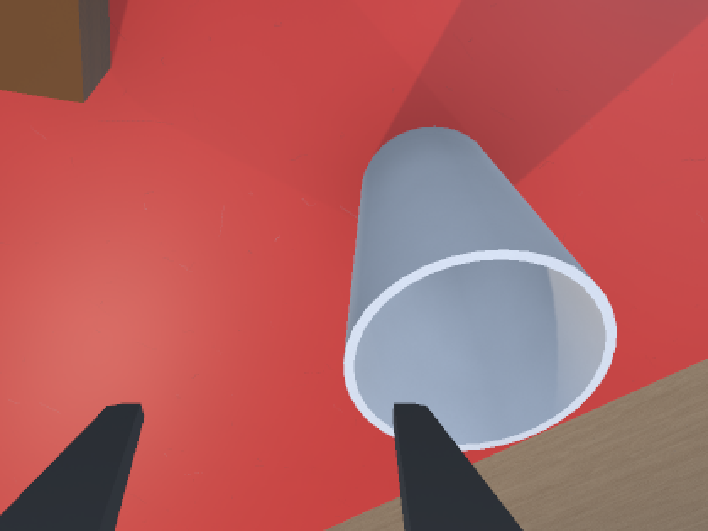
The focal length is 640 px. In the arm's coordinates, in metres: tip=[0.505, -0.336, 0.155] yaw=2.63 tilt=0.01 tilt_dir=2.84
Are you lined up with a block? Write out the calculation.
Block: pixel (39, 22)
Where the gripper would land: (289, 107)
Offset right in the image ≈ -0.072 m
Offset up in the image ≈ 0.039 m
Image right, in the arm's axes = (cos(yaw), sin(yaw)) = (cos(2.63), sin(2.63)) = (-0.872, 0.490)
Image up, in the arm's axes = (-sin(yaw), cos(yaw)) = (-0.490, -0.872)
Move = offset right · image right + offset up · image up = -0.072 · (-0.872, 0.490) + 0.039 · (-0.490, -0.872) = (0.044, -0.069) m
New position = tip + move = (0.505, -0.336) + (0.044, -0.069) = (0.549, -0.405) m
Length of the move = √(0.044² + (-0.069)²) = 0.082 m
Lined up (within 0.02 m)? 0.082 ≥ 0.02, so no
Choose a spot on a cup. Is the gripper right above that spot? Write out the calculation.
Cup: pixel (470, 318)
Where the gripper would land: (289, 107)
Offset right in the image ≈ 0.068 m
Offset up in the image ≈ -0.062 m
Image right, in the arm's axes = (cos(yaw), sin(yaw)) = (cos(2.63), sin(2.63)) = (-0.872, 0.490)
Image up, in the arm's axes = (-sin(yaw), cos(yaw)) = (-0.490, -0.872)
Move = offset right · image right + offset up · image up = 0.068 · (-0.872, 0.490) + (-0.062) · (-0.490, -0.872) = (-0.029, 0.087) m
New position = tip + move = (0.505, -0.336) + (-0.029, 0.087) = (0.476, -0.249) m
Length of the move = √((-0.029)² + 0.087²) = 0.092 m
Lined up (within 0.02 m)? 0.092 ≥ 0.02, so no
